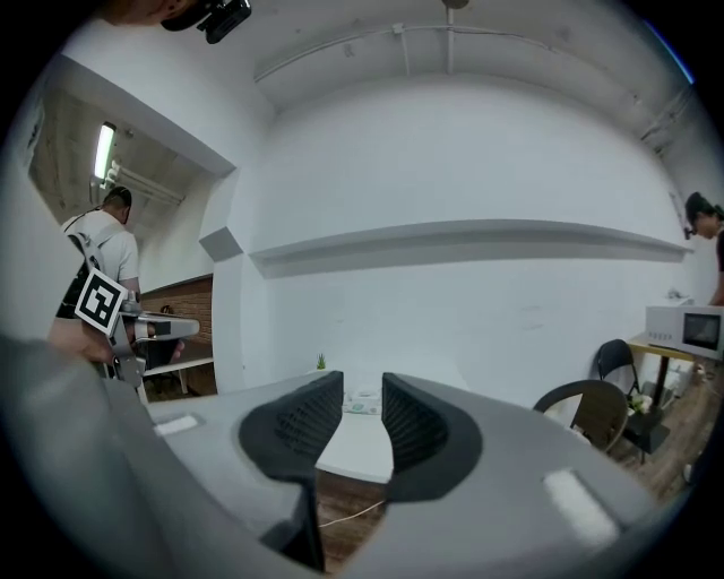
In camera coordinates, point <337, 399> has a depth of 10 cm.
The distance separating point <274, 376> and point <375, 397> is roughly 91 cm.
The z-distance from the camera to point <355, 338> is 95 cm.
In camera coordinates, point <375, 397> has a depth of 54 cm.
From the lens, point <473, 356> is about 77 cm away.
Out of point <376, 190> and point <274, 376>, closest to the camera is point <376, 190>.
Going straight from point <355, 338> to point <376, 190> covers 83 cm.
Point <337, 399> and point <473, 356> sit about 95 cm from each other.
